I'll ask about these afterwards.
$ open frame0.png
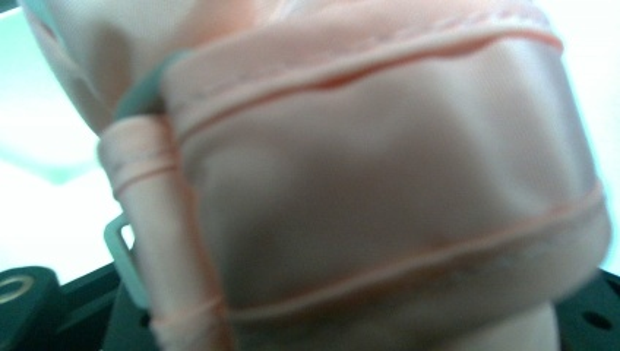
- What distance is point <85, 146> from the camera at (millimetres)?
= 297
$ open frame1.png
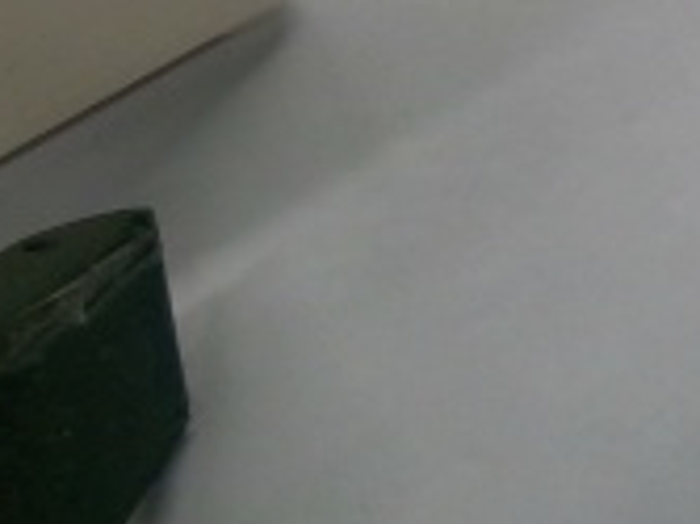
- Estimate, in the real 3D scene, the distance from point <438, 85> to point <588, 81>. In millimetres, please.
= 18
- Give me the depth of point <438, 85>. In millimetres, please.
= 108
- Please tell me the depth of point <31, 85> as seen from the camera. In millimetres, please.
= 103
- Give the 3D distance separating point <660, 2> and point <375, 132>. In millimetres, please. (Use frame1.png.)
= 39
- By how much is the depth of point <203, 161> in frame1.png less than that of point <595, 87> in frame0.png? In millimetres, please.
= 214
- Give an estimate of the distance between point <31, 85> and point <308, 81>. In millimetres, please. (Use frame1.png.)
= 29
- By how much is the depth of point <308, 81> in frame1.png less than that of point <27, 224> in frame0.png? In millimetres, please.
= 163
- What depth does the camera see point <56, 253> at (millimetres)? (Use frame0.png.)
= 265
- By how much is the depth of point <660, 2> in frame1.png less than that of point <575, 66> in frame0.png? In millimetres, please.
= 222
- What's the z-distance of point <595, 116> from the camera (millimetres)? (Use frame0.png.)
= 310
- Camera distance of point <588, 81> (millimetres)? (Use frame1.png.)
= 105
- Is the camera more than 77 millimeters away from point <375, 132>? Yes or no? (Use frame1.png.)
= Yes
